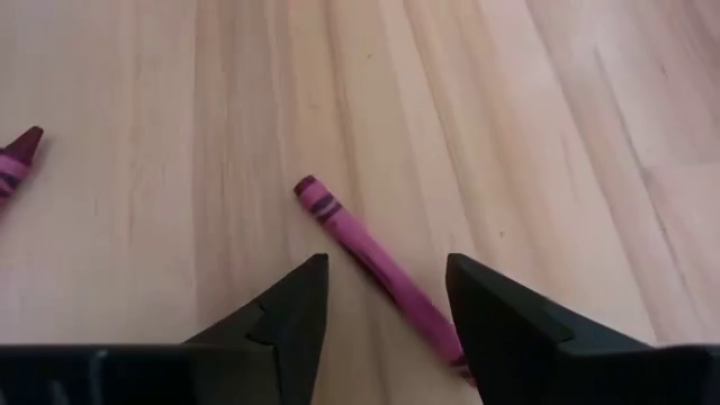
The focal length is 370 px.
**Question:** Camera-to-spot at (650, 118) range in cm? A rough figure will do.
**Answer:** 15 centimetres.

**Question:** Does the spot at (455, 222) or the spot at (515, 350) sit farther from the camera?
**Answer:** The spot at (455, 222).

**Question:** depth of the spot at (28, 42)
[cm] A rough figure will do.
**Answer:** 12 centimetres.

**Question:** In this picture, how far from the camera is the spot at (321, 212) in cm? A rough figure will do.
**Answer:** 11 centimetres.

